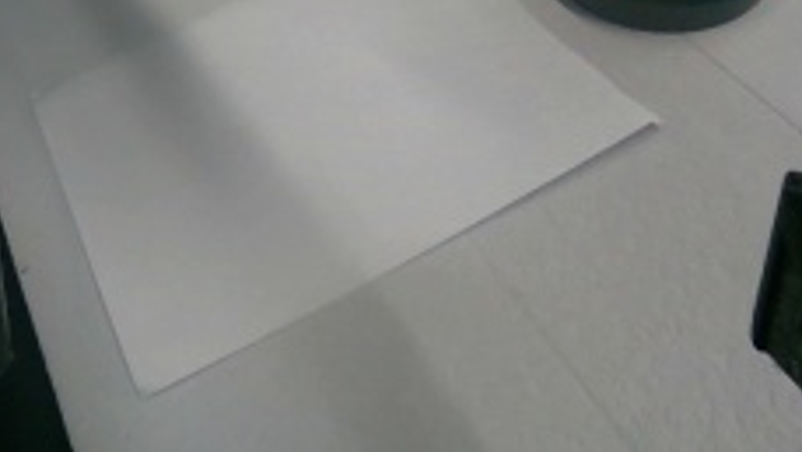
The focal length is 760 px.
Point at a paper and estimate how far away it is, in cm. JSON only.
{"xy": [299, 141], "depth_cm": 21.8}
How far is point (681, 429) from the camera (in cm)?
16.1
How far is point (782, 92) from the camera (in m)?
0.207
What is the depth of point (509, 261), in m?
0.189
